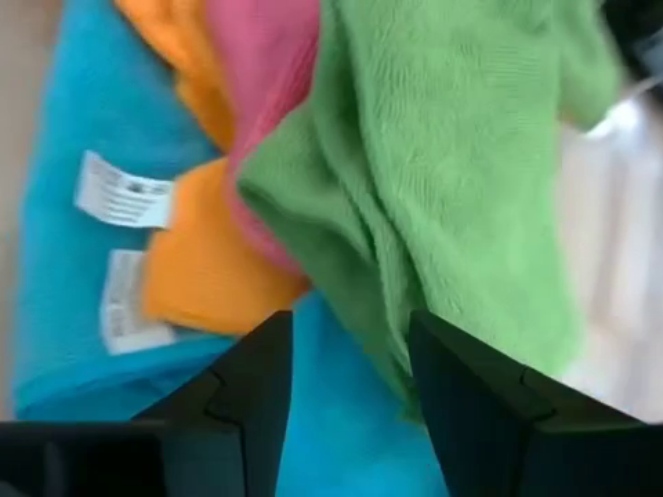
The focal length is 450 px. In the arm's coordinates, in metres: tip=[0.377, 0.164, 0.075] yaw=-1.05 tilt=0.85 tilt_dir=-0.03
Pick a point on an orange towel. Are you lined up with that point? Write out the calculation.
Orange towel: pixel (216, 287)
Spot straight below the gripper: (230, 359)
Error right in the picture ~ -0.017 m
Error up in the picture ~ 0.021 m
Picture right, in the arm's axes = (cos(yaw), sin(yaw)) = (cos(-1.05), sin(-1.05)) = (0.498, -0.867)
Picture up, in the arm's axes = (-sin(yaw), cos(yaw)) = (0.867, 0.498)
Move = error right * picture right + error up * picture up = -0.017 * (0.498, -0.867) + 0.021 * (0.867, 0.498) = (0.010, 0.025) m
Goal = tip + move = (0.377, 0.164) + (0.010, 0.025) = (0.387, 0.189) m
Length of the move = sqrt(0.010**2 + 0.025**2) = 0.027 m
Lined up (within 0.02 m)? 0.027 >= 0.02, so no
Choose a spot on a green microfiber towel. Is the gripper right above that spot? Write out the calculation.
Green microfiber towel: pixel (397, 177)
Spot straight below the gripper: (230, 359)
Error right in the picture ~ 0.015 m
Error up in the picture ~ 0.046 m
Picture right, in the arm's axes = (cos(yaw), sin(yaw)) = (cos(-1.05), sin(-1.05)) = (0.498, -0.867)
Picture up, in the arm's axes = (-sin(yaw), cos(yaw)) = (0.867, 0.498)
Move = error right * picture right + error up * picture up = 0.015 * (0.498, -0.867) + 0.046 * (0.867, 0.498) = (0.047, 0.010) m
Goal = tip + move = (0.377, 0.164) + (0.047, 0.010) = (0.424, 0.174) m
Length of the move = sqrt(0.047**2 + 0.010**2) = 0.048 m
Lined up (within 0.02 m)? 0.048 >= 0.02, so no
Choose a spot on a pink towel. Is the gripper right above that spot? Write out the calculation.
Pink towel: pixel (261, 29)
Spot straight below the gripper: (230, 359)
Error right in the picture ~ -0.018 m (as if seen from straight overhead; perspective puts the point's pixel right of the landing spot)
Error up in the picture ~ 0.109 m
Picture right, in the arm's axes = (cos(yaw), sin(yaw)) = (cos(-1.05), sin(-1.05)) = (0.498, -0.867)
Picture up, in the arm's axes = (-sin(yaw), cos(yaw)) = (0.867, 0.498)
Move = error right * picture right + error up * picture up = -0.018 * (0.498, -0.867) + 0.109 * (0.867, 0.498) = (0.086, 0.070) m
Goal = tip + move = (0.377, 0.164) + (0.086, 0.070) = (0.463, 0.234) m
Length of the move = sqrt(0.086**2 + 0.070**2) = 0.111 m
Lined up (within 0.02 m)? 0.111 >= 0.02, so no
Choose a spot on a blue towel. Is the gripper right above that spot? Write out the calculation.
Blue towel: pixel (115, 115)
Spot straight below the gripper: (230, 359)
Error right in the picture ~ -0.058 m
Error up in the picture ~ 0.082 m
Picture right, in the arm's axes = (cos(yaw), sin(yaw)) = (cos(-1.05), sin(-1.05)) = (0.498, -0.867)
Picture up, in the arm's axes = (-sin(yaw), cos(yaw)) = (0.867, 0.498)
Move = error right * picture right + error up * picture up = -0.058 * (0.498, -0.867) + 0.082 * (0.867, 0.498) = (0.042, 0.091) m
Goal = tip + move = (0.377, 0.164) + (0.042, 0.091) = (0.419, 0.255) m
Length of the move = sqrt(0.042**2 + 0.091**2) = 0.100 m
Lined up (within 0.02 m)? 0.100 >= 0.02, so no
